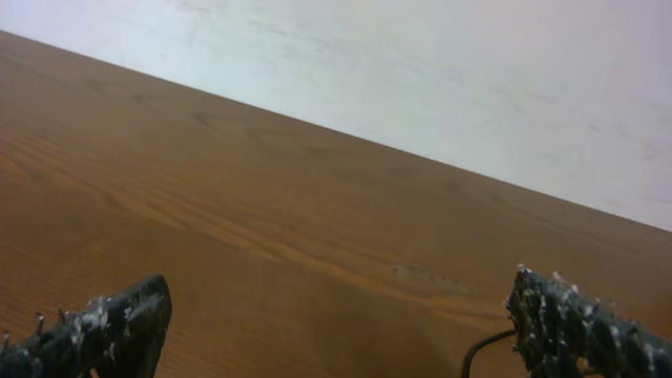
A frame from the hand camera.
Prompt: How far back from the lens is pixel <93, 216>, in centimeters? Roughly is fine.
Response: 33 cm

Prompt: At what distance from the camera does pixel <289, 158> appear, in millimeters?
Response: 505 mm

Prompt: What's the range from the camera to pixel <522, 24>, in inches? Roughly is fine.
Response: 19 in

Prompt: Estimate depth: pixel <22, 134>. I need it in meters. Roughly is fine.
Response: 0.41 m

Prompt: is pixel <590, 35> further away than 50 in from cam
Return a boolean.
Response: False

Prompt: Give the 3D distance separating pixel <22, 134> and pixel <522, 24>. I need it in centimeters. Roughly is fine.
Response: 68 cm

